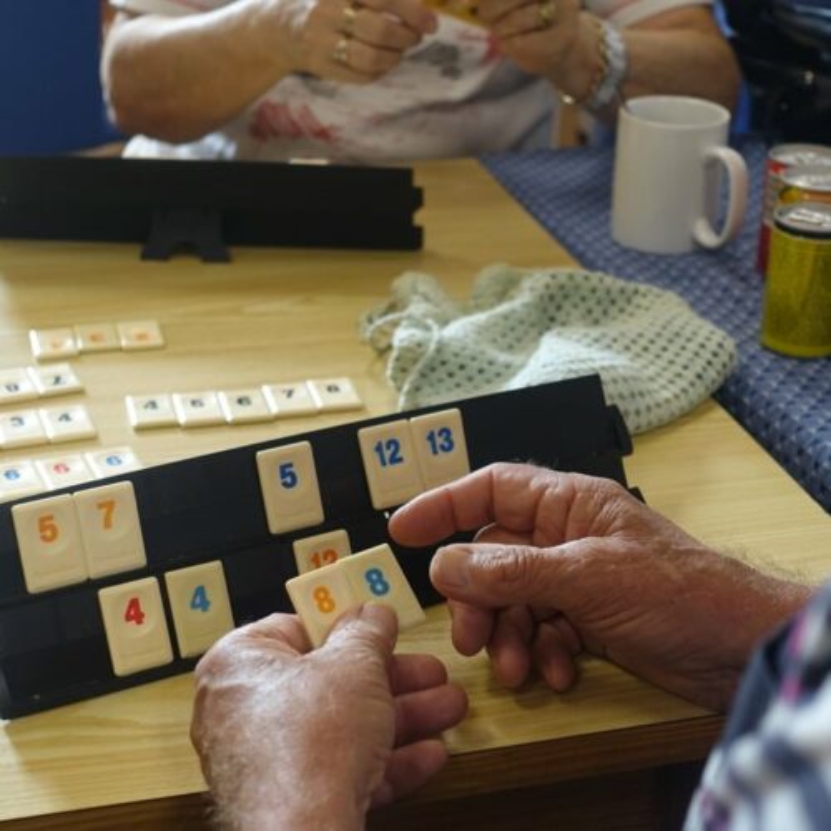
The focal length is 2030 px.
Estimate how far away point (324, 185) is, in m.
1.318
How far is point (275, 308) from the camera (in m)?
1.265
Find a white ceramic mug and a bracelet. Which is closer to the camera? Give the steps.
White ceramic mug: pixel (675, 175), depth ≈ 134.6 cm
Bracelet: pixel (605, 68), depth ≈ 150.3 cm
Depths: 134.6 < 150.3
Answer: white ceramic mug
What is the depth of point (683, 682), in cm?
95.9
